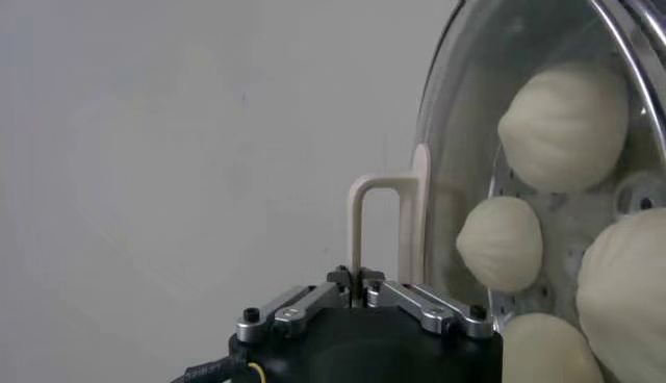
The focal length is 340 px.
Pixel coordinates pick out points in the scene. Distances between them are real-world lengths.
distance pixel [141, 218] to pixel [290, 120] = 0.277 m
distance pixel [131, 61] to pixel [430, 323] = 0.550 m
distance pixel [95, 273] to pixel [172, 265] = 0.124 m
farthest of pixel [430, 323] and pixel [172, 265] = pixel [172, 265]
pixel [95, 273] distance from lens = 0.534 m
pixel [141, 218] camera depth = 0.525 m
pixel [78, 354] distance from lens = 0.547 m
